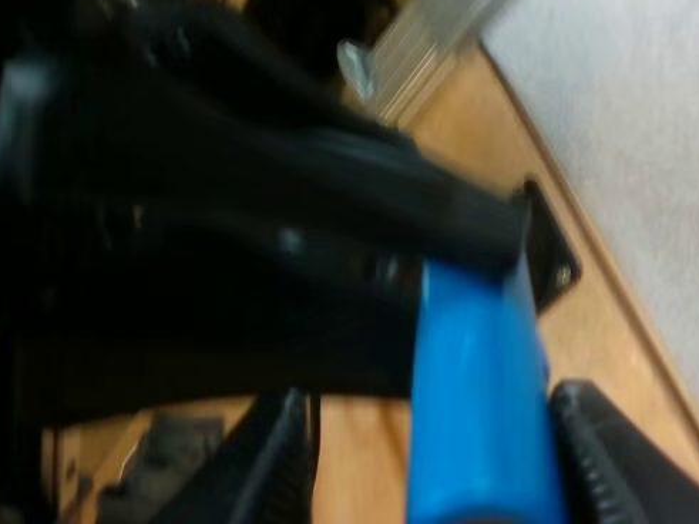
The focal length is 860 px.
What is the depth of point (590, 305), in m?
0.422
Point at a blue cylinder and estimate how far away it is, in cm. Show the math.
Location: (481, 427)
Opposite edges: (412, 393), (544, 393)
Span in the image = 544 − 412 = 132 px
Physical span ≈ 1.7 cm
Distance = focal length × physical span ÷ span in the image = 860 × 1.7 ÷ 132 = 11.1 cm
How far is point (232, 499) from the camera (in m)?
0.083
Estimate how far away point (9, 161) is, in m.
0.121
